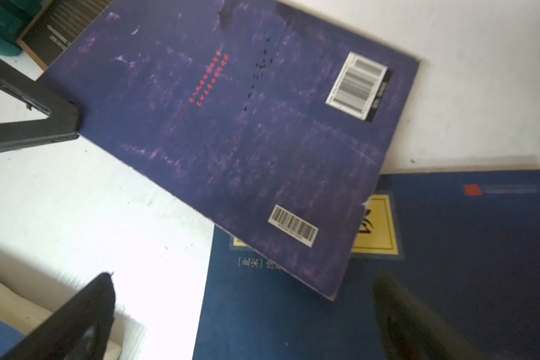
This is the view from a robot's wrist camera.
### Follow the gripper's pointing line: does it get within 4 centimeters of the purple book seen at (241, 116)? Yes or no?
Yes

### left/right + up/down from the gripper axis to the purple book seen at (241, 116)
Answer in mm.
1 right, 30 up

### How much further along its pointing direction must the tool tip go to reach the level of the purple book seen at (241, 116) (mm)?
88

